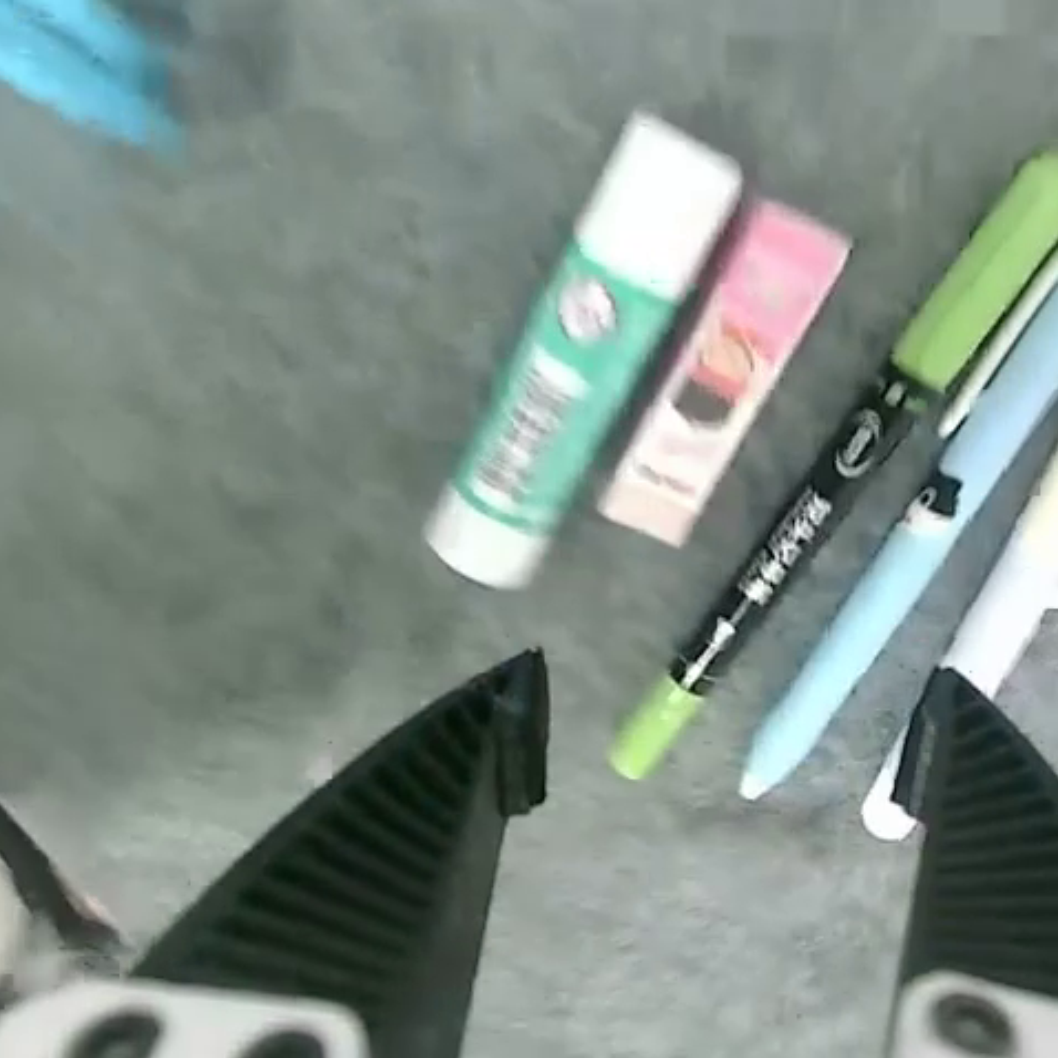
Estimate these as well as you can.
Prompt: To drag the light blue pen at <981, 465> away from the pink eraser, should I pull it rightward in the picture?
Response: yes

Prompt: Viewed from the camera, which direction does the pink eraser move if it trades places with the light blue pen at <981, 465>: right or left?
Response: right

